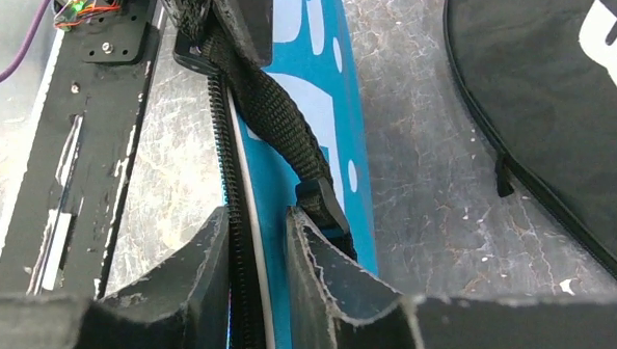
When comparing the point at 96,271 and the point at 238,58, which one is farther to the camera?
the point at 96,271

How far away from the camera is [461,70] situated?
35.1 cm

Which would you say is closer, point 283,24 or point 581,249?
point 283,24

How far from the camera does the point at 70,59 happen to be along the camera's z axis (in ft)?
1.476

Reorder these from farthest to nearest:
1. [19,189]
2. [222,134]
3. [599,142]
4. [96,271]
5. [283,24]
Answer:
[19,189] → [96,271] → [599,142] → [283,24] → [222,134]

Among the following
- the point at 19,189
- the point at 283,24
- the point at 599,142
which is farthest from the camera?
the point at 19,189

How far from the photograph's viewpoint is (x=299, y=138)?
146mm

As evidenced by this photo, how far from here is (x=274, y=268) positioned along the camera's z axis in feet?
0.449

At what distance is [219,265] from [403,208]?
0.265 metres

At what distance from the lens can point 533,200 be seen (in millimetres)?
335

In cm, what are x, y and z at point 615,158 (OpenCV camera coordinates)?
(19.7, -1.1, 30.9)

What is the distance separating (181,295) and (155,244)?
0.323m

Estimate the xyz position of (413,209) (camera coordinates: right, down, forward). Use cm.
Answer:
(7.8, 2.6, 34.8)

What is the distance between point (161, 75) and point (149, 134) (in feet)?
0.204

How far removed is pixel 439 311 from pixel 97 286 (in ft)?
1.319

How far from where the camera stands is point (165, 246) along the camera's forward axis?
1.232ft

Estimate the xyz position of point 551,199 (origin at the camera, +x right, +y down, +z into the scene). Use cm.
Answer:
(16.1, 1.7, 31.7)

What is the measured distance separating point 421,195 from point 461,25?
13.6 centimetres

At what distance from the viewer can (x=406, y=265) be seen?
33.8cm

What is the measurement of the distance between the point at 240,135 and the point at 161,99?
31.5 cm

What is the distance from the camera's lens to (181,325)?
0.054 metres

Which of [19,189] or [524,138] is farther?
[19,189]

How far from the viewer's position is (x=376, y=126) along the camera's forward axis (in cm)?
37.2
